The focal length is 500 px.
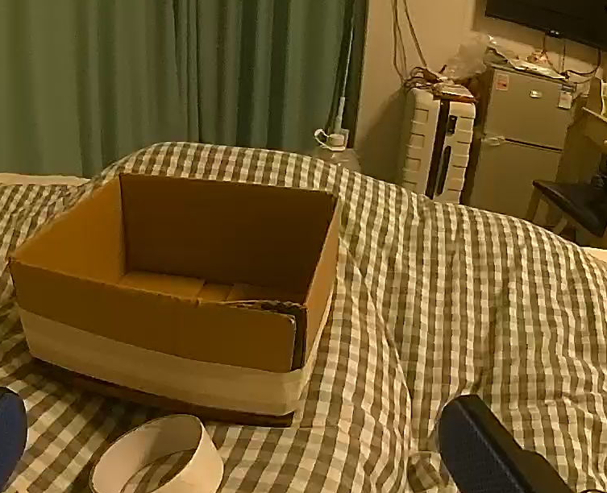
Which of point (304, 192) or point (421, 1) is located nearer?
point (304, 192)

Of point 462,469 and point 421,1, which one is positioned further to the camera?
point 421,1

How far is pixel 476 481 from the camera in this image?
0.298 ft

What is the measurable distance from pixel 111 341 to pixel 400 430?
23.8cm

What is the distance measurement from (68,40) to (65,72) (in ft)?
0.342

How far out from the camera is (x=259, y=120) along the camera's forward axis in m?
2.479

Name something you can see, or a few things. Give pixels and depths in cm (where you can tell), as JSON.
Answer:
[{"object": "white tape ring", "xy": [160, 475]}, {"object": "bed", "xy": [518, 395], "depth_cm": 43.4}, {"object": "open cardboard box", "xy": [172, 306], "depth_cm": 30.0}]

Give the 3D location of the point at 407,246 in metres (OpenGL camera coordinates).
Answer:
(0.129, 0.000, -0.608)

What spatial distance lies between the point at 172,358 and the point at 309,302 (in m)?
0.100

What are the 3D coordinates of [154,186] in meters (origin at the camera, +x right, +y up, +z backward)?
(-0.145, 0.059, -0.468)

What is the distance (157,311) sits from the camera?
30.3 centimetres

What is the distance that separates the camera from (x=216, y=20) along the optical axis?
7.445ft

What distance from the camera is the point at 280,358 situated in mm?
303

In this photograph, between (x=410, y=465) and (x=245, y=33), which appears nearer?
(x=410, y=465)

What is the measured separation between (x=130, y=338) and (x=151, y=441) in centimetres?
7.2

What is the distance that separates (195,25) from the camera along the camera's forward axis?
225.5 centimetres

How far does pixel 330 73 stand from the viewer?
7.759 ft

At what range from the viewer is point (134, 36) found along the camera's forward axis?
5.770 ft
